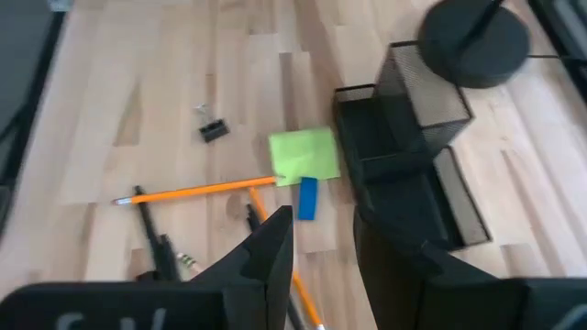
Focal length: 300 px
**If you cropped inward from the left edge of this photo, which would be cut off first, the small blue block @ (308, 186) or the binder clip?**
the binder clip

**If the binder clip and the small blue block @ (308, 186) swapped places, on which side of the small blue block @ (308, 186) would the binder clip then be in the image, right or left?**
right

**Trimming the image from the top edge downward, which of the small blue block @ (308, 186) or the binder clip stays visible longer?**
the small blue block

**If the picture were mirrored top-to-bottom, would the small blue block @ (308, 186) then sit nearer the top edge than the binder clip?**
yes

